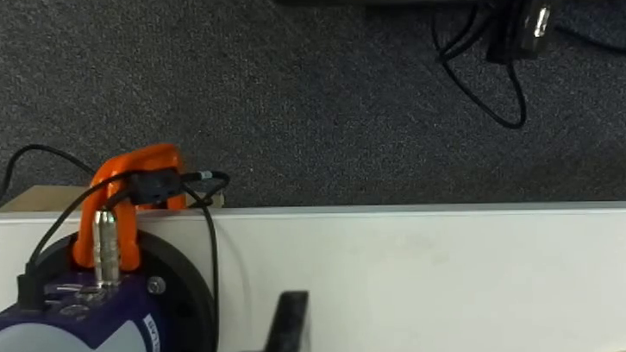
Relative to the camera, the spot at x=507, y=186 is deeper than the orange clamp near x=124, y=229 by 0.74 meters.
The spot at x=108, y=57 has a depth from the camera of 1.30 meters.
The offset in depth of the spot at x=550, y=53 relative to the spot at x=378, y=302 is 0.68 meters.
The straight-line distance between the spot at x=550, y=53 and the orange clamp near x=124, y=229 is 0.94 meters.
Seen from the camera, the spot at x=130, y=12 lies at a depth of 1.27 meters.
The photo places the spot at x=266, y=1 at a depth of 1.23 meters.
Relative to the camera, the spot at x=367, y=85 sits at a depth of 1.23 meters.
